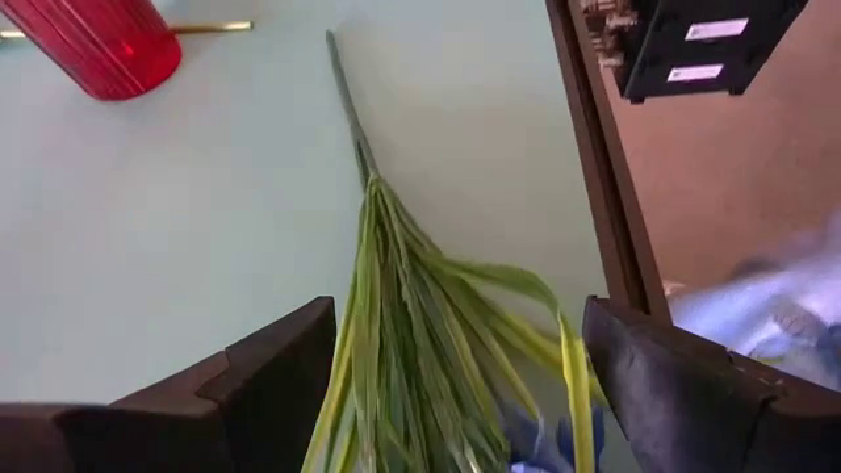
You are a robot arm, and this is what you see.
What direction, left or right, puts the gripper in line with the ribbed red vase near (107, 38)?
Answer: Left.
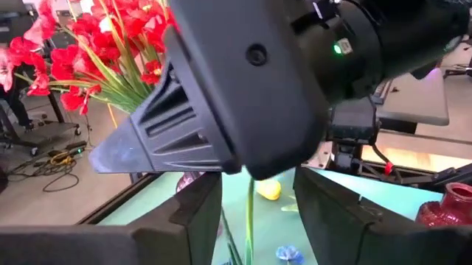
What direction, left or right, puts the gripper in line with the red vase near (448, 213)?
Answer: Right.
